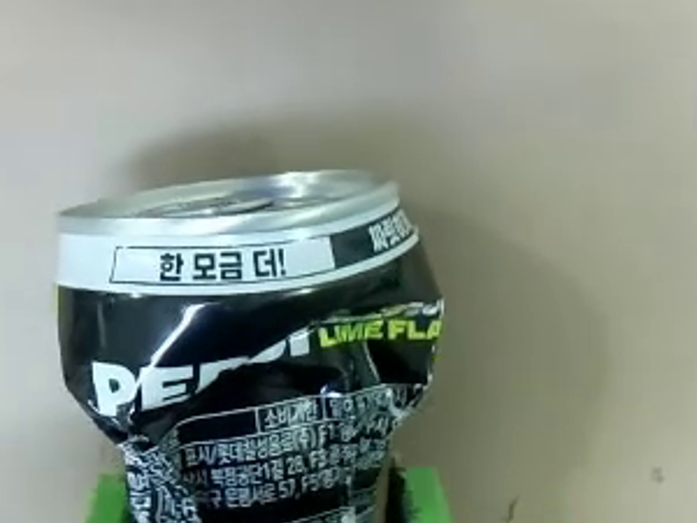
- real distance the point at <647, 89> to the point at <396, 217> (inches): 3
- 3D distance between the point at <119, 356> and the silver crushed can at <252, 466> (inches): 1
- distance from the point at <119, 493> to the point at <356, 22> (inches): 4
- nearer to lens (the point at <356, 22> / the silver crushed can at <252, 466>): silver crushed can at <252, 466>
